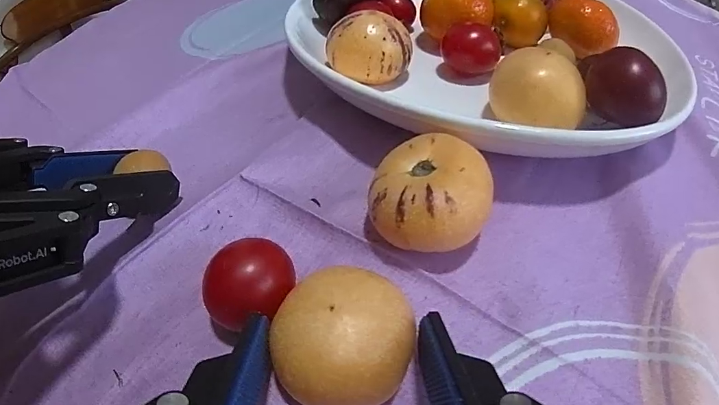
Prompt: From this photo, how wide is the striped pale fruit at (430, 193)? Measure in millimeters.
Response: 43

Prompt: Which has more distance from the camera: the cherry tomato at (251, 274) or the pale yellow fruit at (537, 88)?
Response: pale yellow fruit

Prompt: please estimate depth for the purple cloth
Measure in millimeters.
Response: 133

